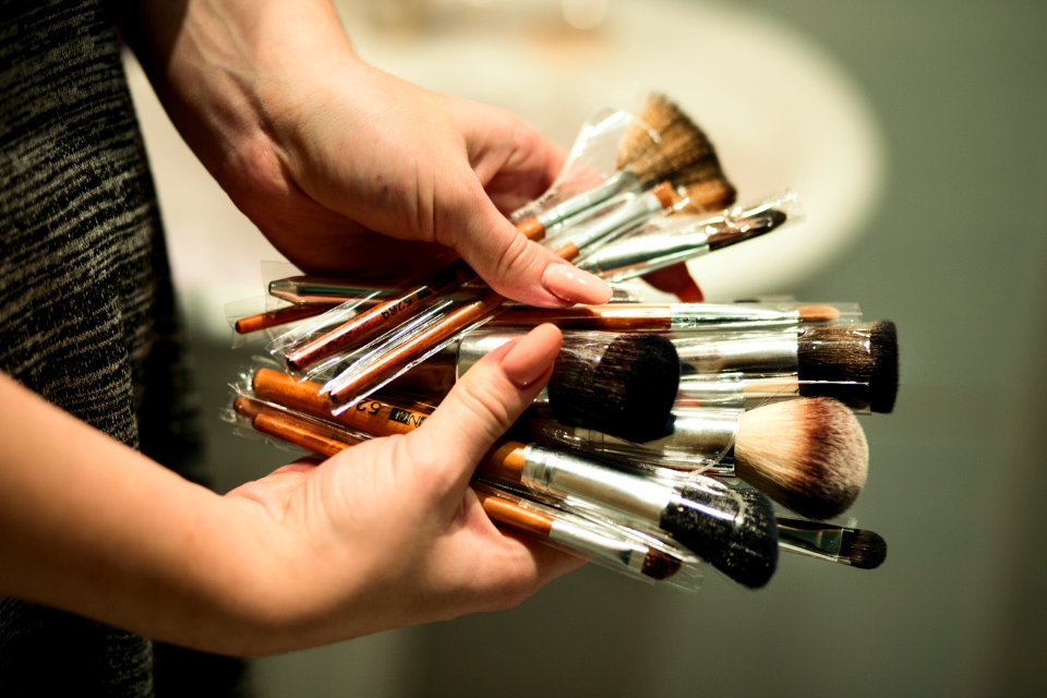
Q: Depth estimate for the clear plastic brush wrapper located at (494, 498), please.
A: 13.5 in
Q: Need the closer of the spot at pixel (191, 67) and the spot at pixel (71, 93) to the camera.
A: the spot at pixel (71, 93)
Q: What is the distance between the camera and the makeup brush located at (638, 498)?
A: 12.8 in
Q: Given 7.7 in, is the wooden brush handle located at (336, 445) nearer the camera than that? Return a boolean.
A: false
Q: So how far away from us is the spot at pixel (395, 196) in this picture?
A: 14.6 in
